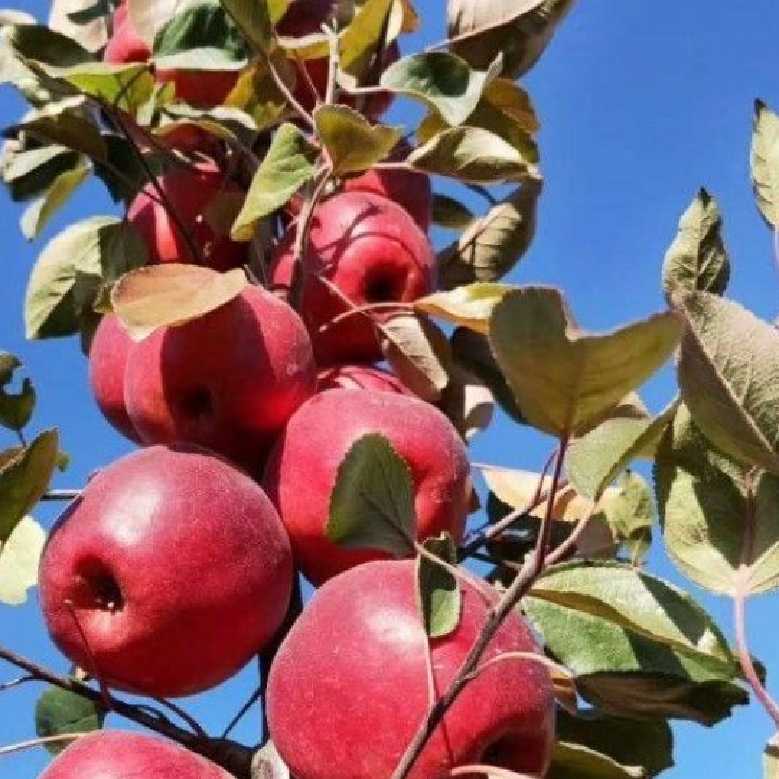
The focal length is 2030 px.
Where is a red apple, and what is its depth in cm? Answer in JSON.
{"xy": [390, 696], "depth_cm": 56.6}
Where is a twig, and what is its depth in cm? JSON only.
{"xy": [22, 662], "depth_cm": 60.1}
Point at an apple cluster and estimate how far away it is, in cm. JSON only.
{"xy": [224, 602], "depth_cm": 61.7}
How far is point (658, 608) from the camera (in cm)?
54.2
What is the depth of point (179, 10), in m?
0.711
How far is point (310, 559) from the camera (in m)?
0.666
